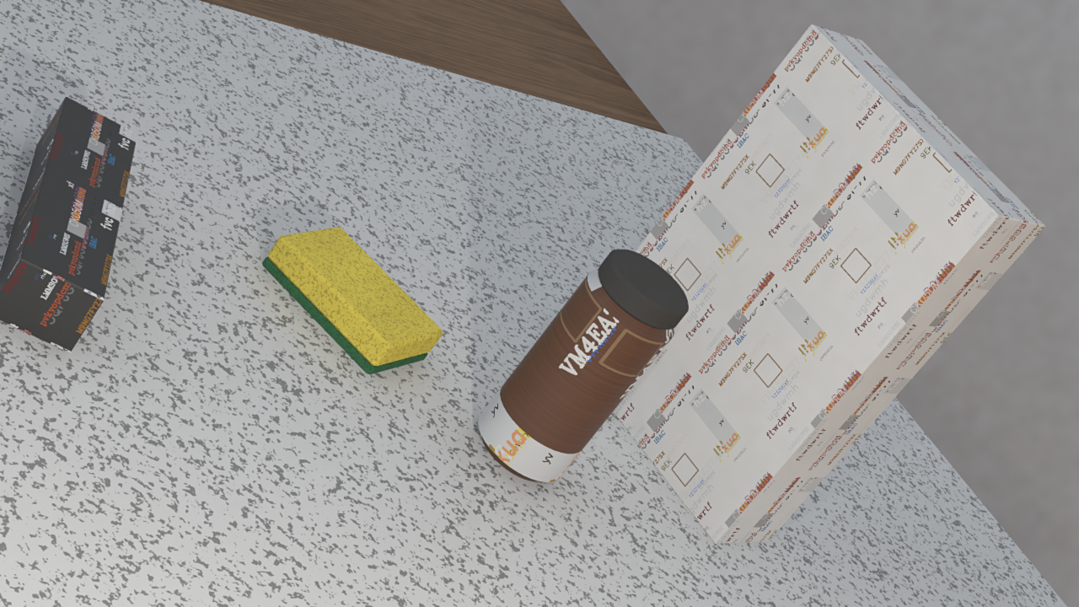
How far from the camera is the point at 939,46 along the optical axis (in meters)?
3.917

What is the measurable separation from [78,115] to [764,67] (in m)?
3.169

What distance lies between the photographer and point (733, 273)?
129.2 centimetres

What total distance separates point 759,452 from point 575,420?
14.9cm

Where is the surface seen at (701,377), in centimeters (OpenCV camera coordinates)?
(10.4, 4.7, 130.2)

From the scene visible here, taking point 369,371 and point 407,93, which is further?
point 407,93

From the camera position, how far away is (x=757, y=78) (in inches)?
166.16

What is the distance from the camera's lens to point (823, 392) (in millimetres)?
1243

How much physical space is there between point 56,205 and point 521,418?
29.8 cm

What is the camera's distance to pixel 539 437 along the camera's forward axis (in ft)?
3.893

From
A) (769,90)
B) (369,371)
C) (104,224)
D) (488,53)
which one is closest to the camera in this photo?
(104,224)

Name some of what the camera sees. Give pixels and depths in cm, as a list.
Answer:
- sponge (352, 298): 120.3 cm

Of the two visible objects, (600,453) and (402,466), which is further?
(600,453)

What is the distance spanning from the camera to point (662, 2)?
4433 mm

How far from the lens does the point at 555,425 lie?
118.2 cm

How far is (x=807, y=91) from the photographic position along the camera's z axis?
1265 mm

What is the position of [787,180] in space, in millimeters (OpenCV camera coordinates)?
(155, -77, 1270)

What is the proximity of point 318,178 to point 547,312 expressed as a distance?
0.606 ft
